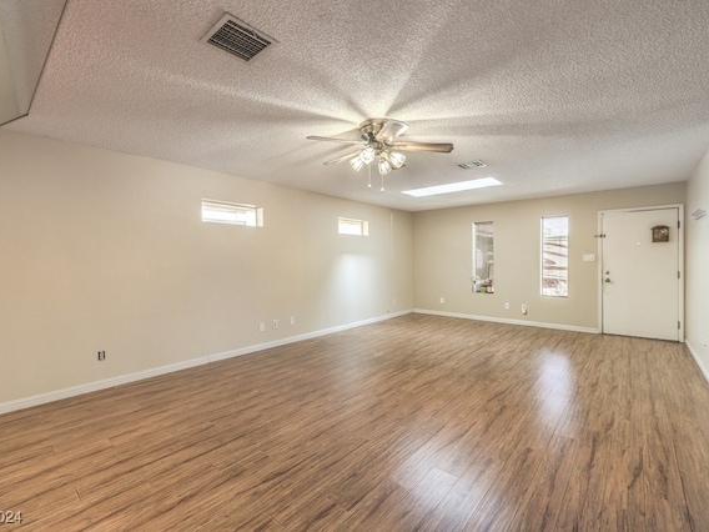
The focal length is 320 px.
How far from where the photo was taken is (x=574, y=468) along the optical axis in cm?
216

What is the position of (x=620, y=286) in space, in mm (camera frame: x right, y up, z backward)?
(4612, -357, -5675)

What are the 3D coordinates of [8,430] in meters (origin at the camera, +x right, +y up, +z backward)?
(-2.89, -1.37, -2.66)

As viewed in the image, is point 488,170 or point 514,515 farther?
point 488,170

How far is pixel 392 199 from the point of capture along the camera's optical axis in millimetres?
6597

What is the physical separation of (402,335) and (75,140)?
5.29 metres

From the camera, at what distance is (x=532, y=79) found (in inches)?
88.2

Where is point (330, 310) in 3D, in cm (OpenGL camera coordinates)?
(-48, -85, -619)

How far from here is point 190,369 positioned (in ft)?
13.7

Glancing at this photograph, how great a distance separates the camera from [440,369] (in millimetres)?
4155

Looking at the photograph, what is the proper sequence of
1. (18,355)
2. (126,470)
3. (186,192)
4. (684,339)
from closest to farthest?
(126,470), (18,355), (186,192), (684,339)

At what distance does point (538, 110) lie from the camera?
271 centimetres

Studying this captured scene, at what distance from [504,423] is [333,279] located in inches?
159

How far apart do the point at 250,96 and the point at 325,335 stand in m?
4.38

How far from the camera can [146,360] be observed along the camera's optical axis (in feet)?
12.7

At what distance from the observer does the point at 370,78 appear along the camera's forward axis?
2.19 m

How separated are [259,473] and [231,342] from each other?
283cm

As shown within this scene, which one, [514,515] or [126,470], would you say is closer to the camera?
[514,515]

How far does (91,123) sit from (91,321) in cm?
204

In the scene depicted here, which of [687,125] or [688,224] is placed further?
[688,224]

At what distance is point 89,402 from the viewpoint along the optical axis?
3180 millimetres

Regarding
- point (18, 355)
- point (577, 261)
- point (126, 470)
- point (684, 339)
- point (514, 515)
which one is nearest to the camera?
point (514, 515)

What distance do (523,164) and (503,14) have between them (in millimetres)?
2960
